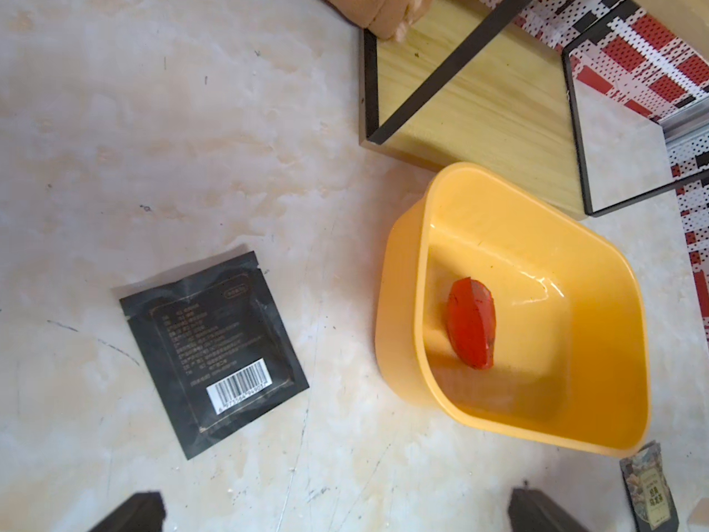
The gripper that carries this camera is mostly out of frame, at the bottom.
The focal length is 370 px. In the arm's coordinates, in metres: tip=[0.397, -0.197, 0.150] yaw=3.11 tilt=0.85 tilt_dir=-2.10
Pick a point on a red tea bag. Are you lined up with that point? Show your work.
Red tea bag: at (471, 308)
Spot straight below the gripper: (219, 452)
Offset right in the image ≈ 0.148 m
Offset up in the image ≈ 0.082 m
Image right, in the arm's axes = (cos(yaw), sin(yaw)) = (cos(3.11), sin(3.11)) = (-1.000, 0.032)
Image up, in the arm's axes = (-sin(yaw), cos(yaw)) = (-0.032, -1.000)
Move = offset right * image right + offset up * image up = 0.148 * (-1.000, 0.032) + 0.082 * (-0.032, -1.000) = (-0.151, -0.077) m
Target = tip + move = (0.397, -0.197) + (-0.151, -0.077) = (0.246, -0.274) m
Length of the move = sqrt((-0.151)^2 + (-0.077)^2) = 0.169 m
Lined up (within 0.02 m)? 0.169 >= 0.02, so no
